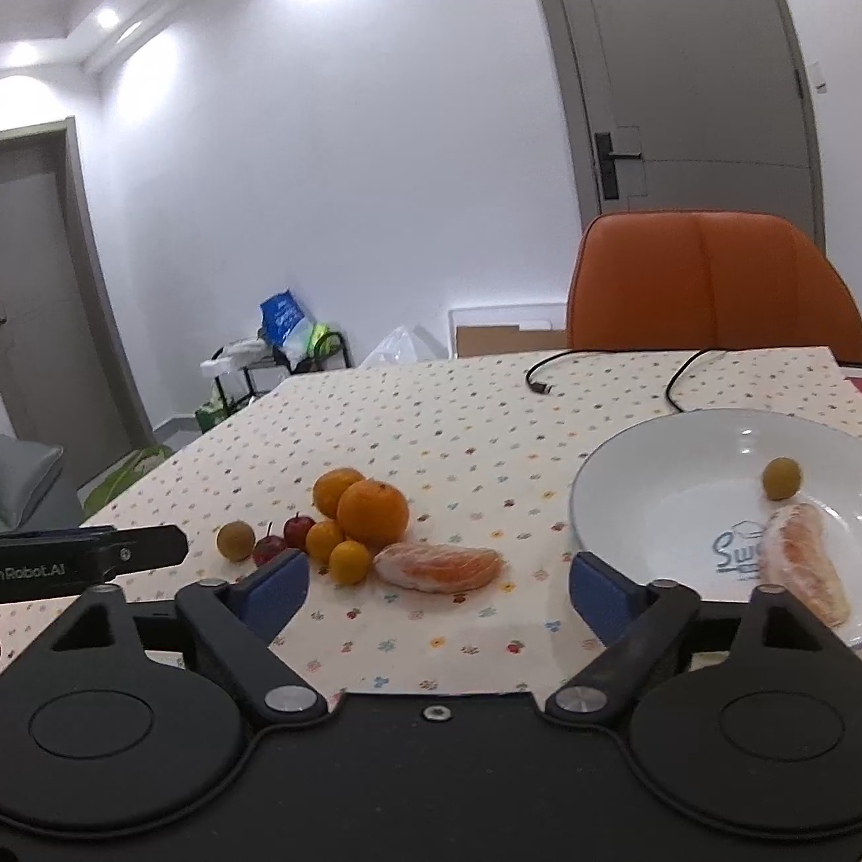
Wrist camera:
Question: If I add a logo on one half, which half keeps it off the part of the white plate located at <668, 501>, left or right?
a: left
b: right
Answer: a: left

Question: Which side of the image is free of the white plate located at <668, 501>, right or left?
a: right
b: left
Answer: b: left

